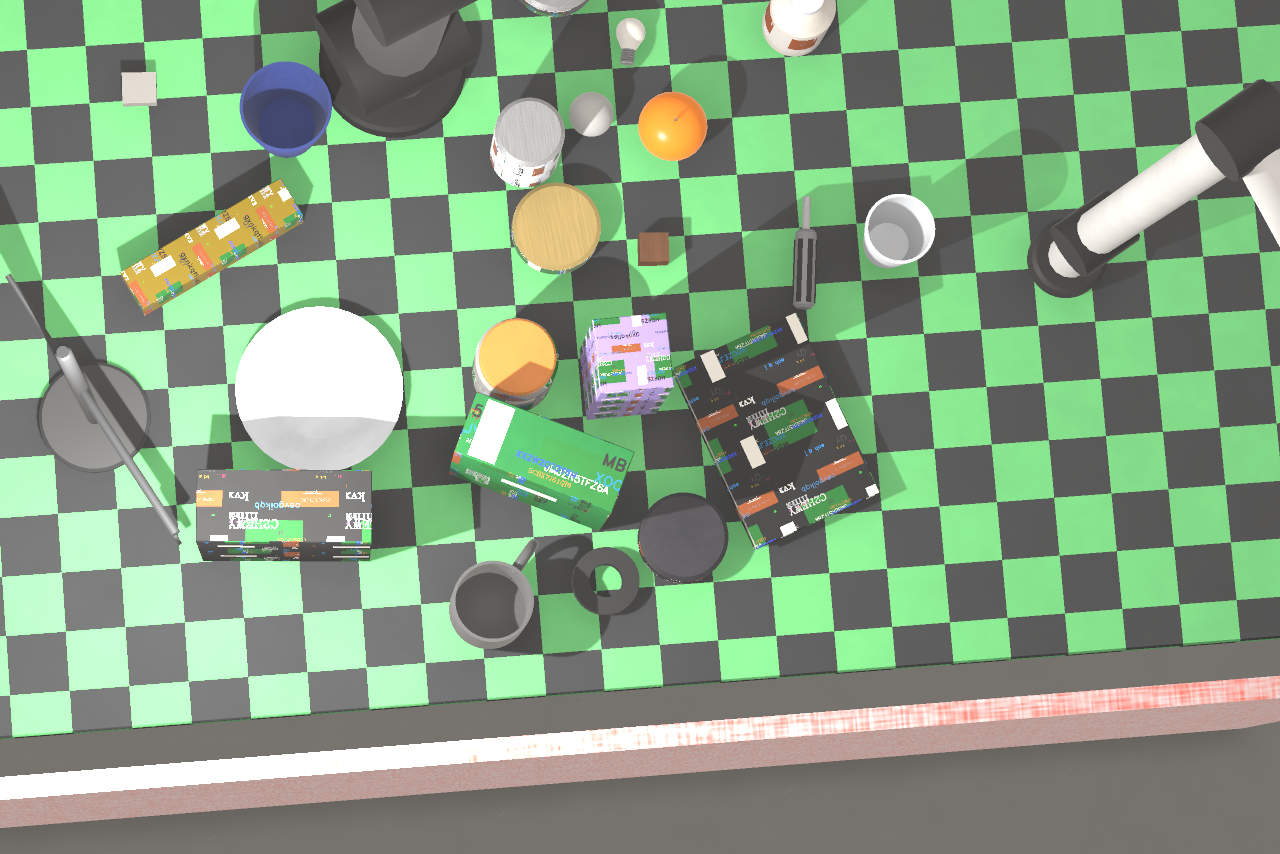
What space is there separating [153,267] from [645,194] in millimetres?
479

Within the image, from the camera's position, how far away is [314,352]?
3971mm

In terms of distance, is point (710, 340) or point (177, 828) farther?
point (177, 828)

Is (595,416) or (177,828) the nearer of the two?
(595,416)

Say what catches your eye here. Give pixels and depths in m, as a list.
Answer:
- can (682, 538): 3.945 m
- ball (591, 114): 3.978 m

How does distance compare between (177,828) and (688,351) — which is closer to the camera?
(688,351)

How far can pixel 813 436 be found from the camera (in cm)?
397.6

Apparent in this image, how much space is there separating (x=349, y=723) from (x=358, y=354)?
80.1 centimetres

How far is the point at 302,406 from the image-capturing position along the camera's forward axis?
3.96 m

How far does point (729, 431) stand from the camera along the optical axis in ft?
13.03

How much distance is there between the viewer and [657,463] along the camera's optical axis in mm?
3987

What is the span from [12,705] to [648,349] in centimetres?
69.8

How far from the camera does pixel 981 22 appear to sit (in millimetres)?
4060

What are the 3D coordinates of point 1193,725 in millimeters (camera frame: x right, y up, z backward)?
(590, -318, -4434)

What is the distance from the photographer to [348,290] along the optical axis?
3985mm

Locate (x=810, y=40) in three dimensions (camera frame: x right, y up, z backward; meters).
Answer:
(0.163, 0.369, -3.973)

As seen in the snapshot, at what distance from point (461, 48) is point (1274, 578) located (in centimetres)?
93.9

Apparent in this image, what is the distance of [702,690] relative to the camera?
4695 millimetres
